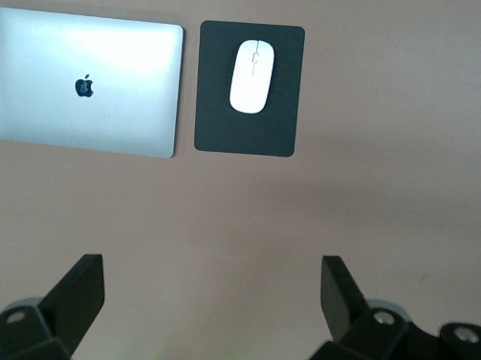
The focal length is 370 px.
Q1. Would a 860 millimetres advance of the TCP along its approach vector fall short of the white mouse? (Y/N)
A1. N

Q2. What's the left-right and up-down distance between where the gripper is pointing and the white mouse? Roughly is fine.
A2. right by 39 millimetres, up by 138 millimetres

